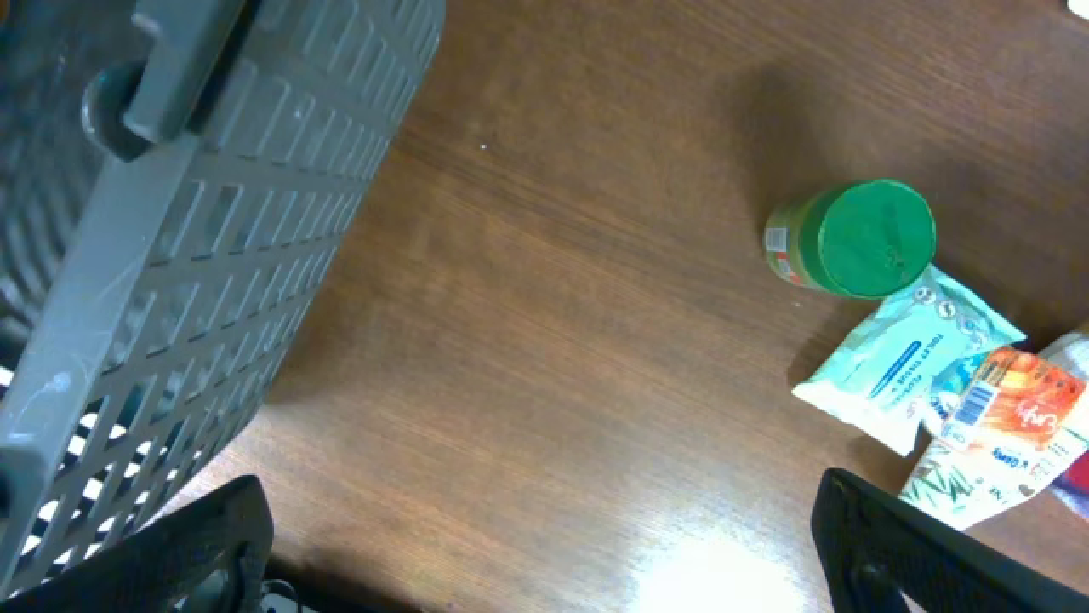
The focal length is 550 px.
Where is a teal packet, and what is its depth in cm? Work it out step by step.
Pixel: (931, 326)
Edge pixels: (849, 423), (976, 295)
Size in the image = sqrt((976 - 849)^2 + (423 - 295)^2) = 180 px
Physical size: about 11.6 cm
Depth = focal length * physical size / size in the image = 550 * 11.6 / 180 = 35.4 cm
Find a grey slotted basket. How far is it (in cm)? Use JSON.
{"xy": [216, 218], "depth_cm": 17.5}
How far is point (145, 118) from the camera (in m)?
0.117
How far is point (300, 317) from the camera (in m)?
0.366
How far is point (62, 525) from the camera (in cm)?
18.6
